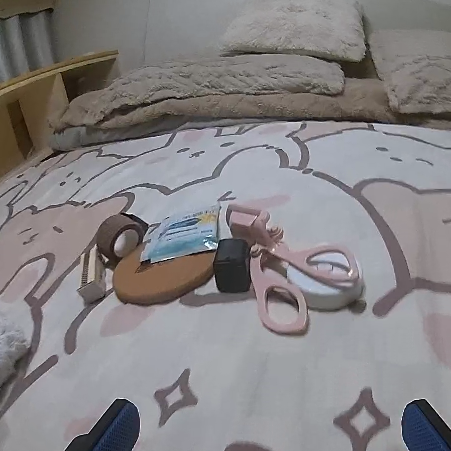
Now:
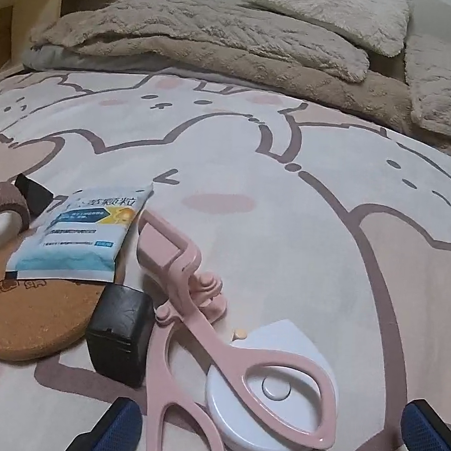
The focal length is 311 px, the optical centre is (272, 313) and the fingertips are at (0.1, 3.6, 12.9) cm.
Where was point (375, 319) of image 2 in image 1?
[381, 238]
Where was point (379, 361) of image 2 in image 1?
[387, 258]
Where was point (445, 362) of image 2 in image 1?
[436, 253]
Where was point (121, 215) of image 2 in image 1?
[209, 218]
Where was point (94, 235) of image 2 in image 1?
[197, 229]
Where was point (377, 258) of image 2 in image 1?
[377, 208]
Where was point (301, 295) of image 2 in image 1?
[330, 233]
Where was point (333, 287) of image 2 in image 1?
[349, 227]
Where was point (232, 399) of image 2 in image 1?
[302, 275]
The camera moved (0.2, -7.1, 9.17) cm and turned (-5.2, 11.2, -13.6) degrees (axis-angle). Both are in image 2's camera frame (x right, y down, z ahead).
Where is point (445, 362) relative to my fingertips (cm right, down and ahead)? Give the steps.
Same point in image 1: (436, 253)
Lens distortion: too large to triangulate
Depth: about 15.2 cm
Right of the camera: about 9.6 cm
Down from the camera: about 2.7 cm
Offset = (right, down, depth) - fingertips = (9.6, 2.7, 15.2) - (0.1, 3.6, 12.9) = (9.5, -0.9, 2.3) cm
Between the fingers? no
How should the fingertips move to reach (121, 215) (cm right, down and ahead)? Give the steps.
Same point in image 1: (209, 218)
Lens distortion: large, but it has little effect on this depth
With the camera's turn undone = (209, 218) rotated by (5.2, -11.2, 13.6) degrees = (170, 159)
Parallax in y = 159 - 215 = -56 px
Pixels from centre = 159 - 313 = -154 px
Depth = (focal length * move down - pixels from centre * move ahead) / parallax = (311 * (-7.1) - (-154) * 9.17) / (-56) = (-2208.1 - (-1412.18)) / (-56) = -795.92 / (-56) = 14.2 cm
Right of the camera: about -7.8 cm
Down from the camera: about -5.1 cm
Offset = (right, down, depth) - fingertips = (-7.8, -5.1, 14.2) - (0.1, 3.6, 12.9) = (-7.9, -8.7, 1.3) cm
Between the fingers? no
